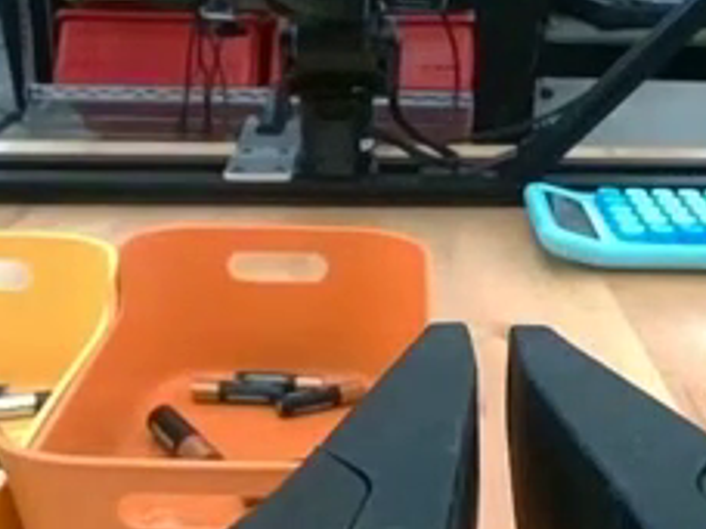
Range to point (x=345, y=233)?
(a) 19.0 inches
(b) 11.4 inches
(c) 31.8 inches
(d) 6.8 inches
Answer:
a
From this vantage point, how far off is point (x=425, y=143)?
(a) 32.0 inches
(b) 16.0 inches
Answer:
a
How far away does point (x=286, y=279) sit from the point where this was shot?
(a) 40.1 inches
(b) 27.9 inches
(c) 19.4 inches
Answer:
c
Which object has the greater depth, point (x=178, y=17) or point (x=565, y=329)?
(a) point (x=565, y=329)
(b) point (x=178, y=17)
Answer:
b
